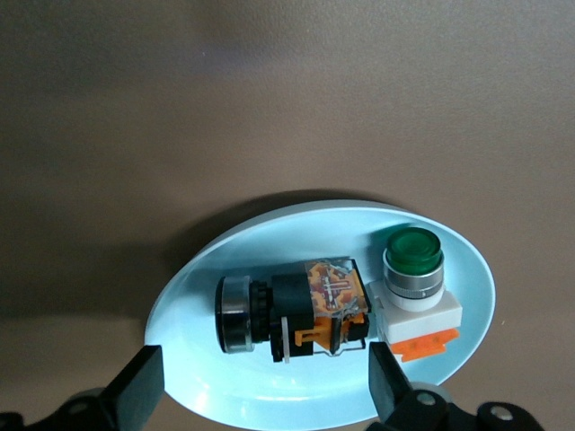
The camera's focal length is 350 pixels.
### Determine whether the light blue plate at (269,241) or pixel (500,362) is closer to the camera. Answer in a sentence.
It's the light blue plate at (269,241).

### Could you work out the distance between the light blue plate at (269,241) and the orange switch at (293,314) (inches)? Tell me briefly.
Just about 1.3 inches.

### How far do you reckon pixel (500,362) is from pixel (434,265) (inches)? Tell me briefly.
~6.3 inches

### Judging from the image, how far is pixel (69,359) from pixel (397,89) (inches)? Answer in a sentence.
It comes to 8.6 inches.

### depth from camera for pixel (344,285)
Report lengths in inches. Tell me briefly.
6.2 inches or so.

